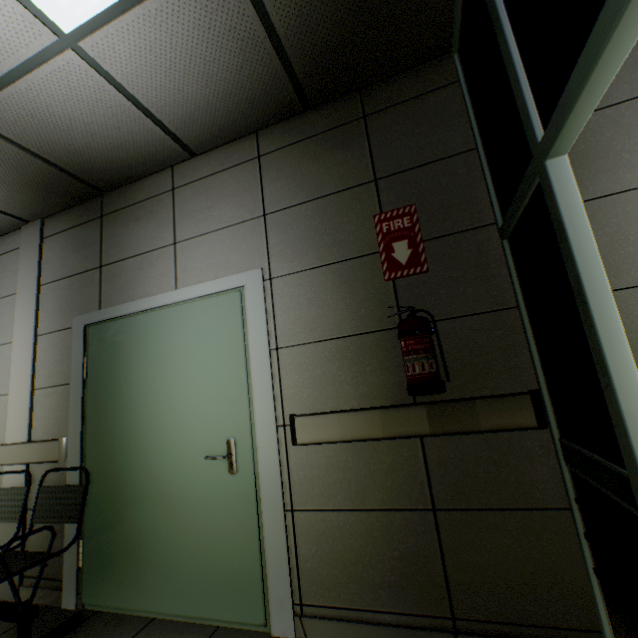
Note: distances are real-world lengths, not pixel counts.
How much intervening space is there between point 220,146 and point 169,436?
88.6 inches

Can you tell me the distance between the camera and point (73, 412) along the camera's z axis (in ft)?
8.54

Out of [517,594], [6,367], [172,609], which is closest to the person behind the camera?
[517,594]

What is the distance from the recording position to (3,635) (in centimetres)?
211

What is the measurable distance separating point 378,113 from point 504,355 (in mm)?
1739

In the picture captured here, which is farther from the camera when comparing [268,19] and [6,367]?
[6,367]

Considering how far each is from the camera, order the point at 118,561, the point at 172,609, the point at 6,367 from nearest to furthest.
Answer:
1. the point at 172,609
2. the point at 118,561
3. the point at 6,367

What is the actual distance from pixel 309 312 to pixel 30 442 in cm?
268

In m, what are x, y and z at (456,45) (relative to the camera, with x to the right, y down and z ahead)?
(0.83, -1.65, 1.92)

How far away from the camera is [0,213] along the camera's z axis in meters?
3.01

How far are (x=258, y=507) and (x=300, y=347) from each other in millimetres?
1024

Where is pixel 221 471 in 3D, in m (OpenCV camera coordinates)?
(-0.64, 1.00, 2.09)

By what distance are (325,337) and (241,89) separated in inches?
67.3

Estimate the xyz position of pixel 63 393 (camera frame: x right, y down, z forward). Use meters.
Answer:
(-2.18, 0.63, 2.72)

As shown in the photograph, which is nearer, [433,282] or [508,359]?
[508,359]

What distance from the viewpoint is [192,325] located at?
235 centimetres

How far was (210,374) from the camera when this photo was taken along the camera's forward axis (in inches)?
87.9

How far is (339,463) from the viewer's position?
1.87 metres

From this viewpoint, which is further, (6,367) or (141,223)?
(6,367)

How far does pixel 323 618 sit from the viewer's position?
1.75 m

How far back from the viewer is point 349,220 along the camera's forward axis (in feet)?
6.85

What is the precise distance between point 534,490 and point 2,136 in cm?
393

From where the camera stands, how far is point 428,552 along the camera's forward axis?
165 cm
